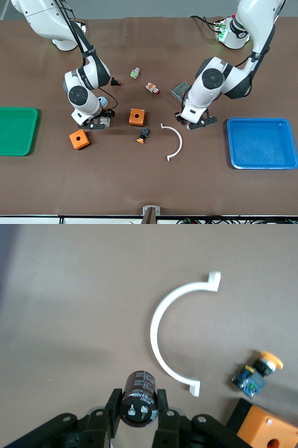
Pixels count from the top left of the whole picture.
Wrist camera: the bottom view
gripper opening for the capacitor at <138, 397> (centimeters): 2.7
